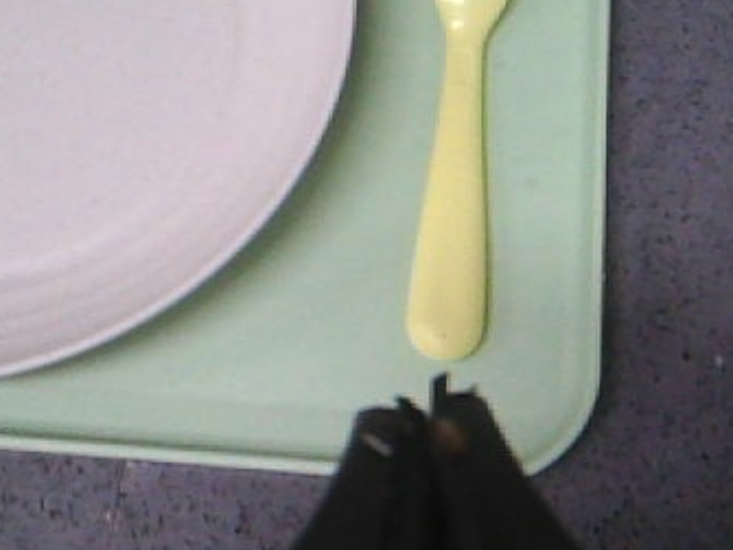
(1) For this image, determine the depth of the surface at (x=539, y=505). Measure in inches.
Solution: 3.6 in.
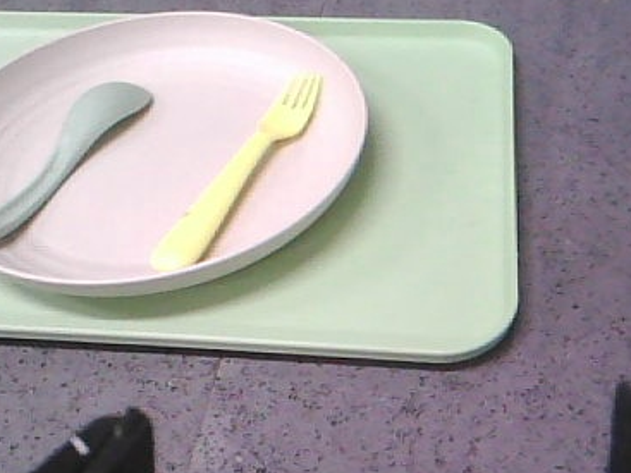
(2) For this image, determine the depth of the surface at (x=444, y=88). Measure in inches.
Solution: 19.6 in.
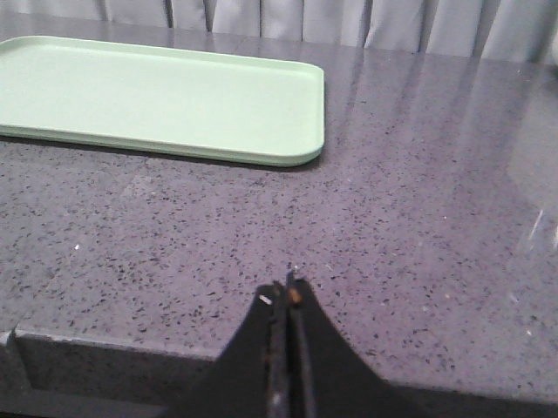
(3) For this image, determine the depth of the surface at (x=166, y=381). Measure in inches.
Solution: 7.2 in.
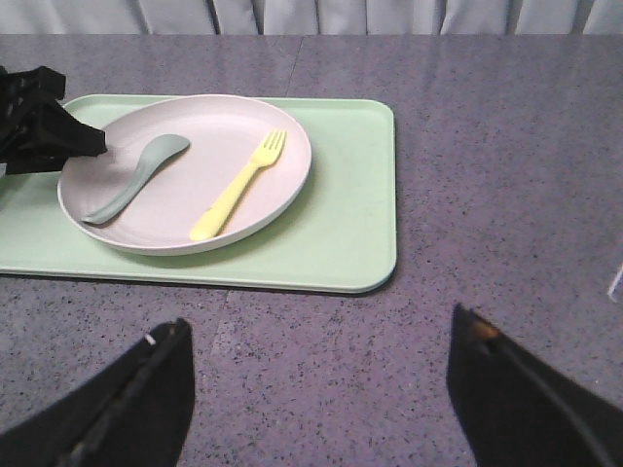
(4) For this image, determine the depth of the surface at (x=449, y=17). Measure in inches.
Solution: 26.5 in.
